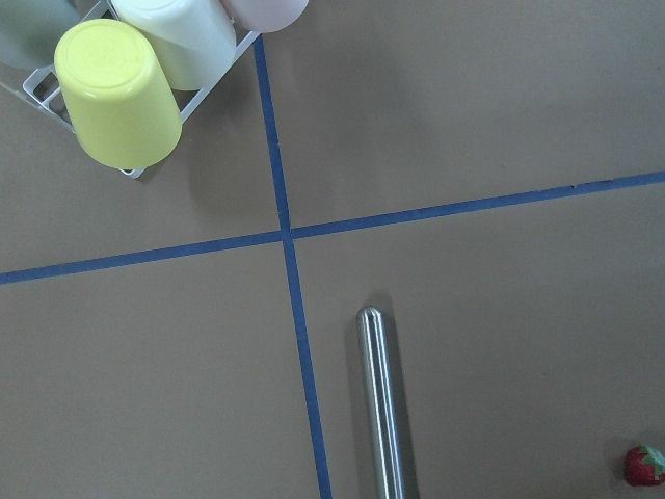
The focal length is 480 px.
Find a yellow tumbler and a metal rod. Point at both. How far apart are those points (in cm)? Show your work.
Yellow tumbler: pixel (123, 111), depth ≈ 29.9 cm
Metal rod: pixel (389, 468), depth ≈ 40.1 cm
Gap across the image ≈ 31.9 cm
Depth gap = 40.1 - 29.9 = 10.2 cm
Distance = √(gap across the image² + depth gap²) = √(31.9² + 10.2²) = 33.5 cm
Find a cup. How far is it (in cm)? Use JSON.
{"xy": [190, 33], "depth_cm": 31.4}
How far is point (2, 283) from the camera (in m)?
0.43
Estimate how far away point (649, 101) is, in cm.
44.8
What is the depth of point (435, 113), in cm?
44.5
